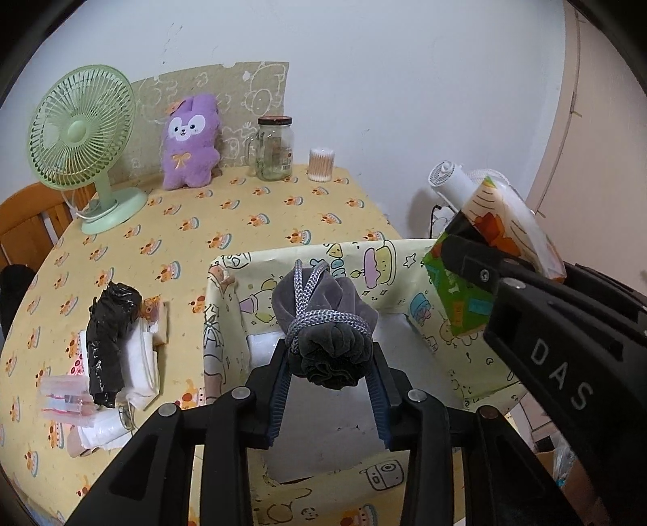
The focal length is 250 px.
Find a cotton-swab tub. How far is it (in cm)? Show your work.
Location: (321, 163)
Endpoints: (308, 163), (334, 167)
Span in pixels = sqrt((334 - 308)^2 + (167 - 163)^2) = 26 px
True span: about 5.6 cm
Depth = focal length * true span / span in pixels = 250 * 5.6 / 26 = 53.8 cm
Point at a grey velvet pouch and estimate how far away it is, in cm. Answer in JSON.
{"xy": [323, 319], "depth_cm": 9.7}
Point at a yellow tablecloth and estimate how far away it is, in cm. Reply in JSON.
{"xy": [242, 218], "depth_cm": 38.1}
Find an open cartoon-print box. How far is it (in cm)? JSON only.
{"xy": [227, 291], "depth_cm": 15.8}
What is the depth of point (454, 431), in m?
0.060
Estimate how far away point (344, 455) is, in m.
0.156
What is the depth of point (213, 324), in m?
0.122
